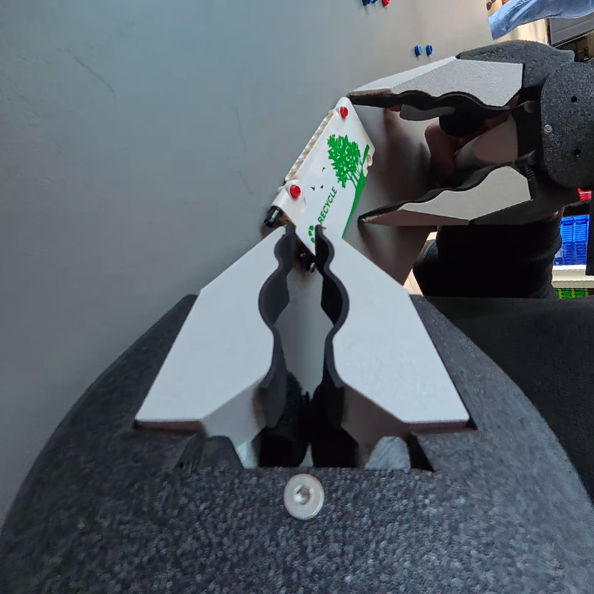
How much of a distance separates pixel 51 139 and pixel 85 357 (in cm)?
6.2

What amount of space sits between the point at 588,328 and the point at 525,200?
11.6cm

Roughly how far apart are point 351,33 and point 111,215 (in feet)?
0.613

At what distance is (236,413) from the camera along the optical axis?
2.74 inches

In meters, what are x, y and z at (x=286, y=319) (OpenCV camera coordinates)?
(-0.004, 0.009, 0.158)

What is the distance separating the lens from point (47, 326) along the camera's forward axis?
0.093m

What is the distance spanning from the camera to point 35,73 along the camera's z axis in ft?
0.284

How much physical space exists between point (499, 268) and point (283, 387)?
0.322 m

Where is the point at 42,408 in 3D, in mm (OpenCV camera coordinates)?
(-67, 28, 94)

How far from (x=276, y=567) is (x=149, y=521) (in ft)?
0.062

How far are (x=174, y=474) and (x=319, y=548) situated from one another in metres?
0.027

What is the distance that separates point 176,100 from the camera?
0.114 m

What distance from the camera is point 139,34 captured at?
104mm

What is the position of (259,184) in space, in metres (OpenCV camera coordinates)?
(-0.016, -0.051, 0.143)

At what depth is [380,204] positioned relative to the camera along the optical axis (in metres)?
0.216

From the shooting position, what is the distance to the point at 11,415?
0.294 ft

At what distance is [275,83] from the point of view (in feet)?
0.482

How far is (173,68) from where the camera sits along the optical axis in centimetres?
11.3
